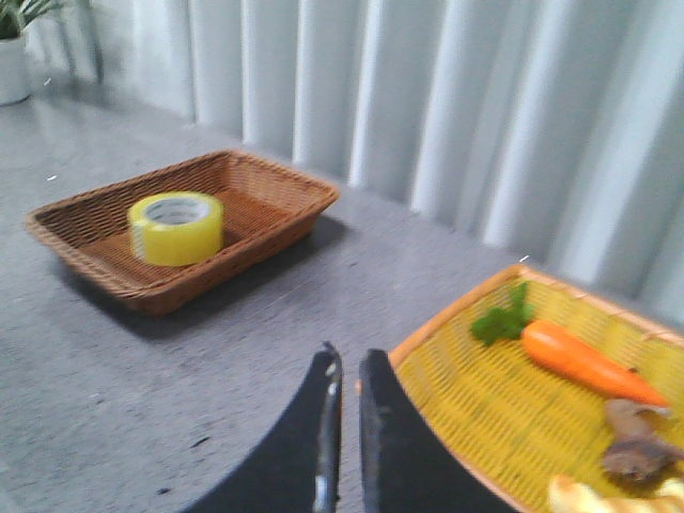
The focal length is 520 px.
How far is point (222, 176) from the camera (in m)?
0.826
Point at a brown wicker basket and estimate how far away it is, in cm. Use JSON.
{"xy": [274, 203], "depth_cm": 78.8}
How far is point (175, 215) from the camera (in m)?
0.673
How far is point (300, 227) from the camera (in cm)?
69.3
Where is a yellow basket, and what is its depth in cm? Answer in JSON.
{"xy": [521, 426], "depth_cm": 47.2}
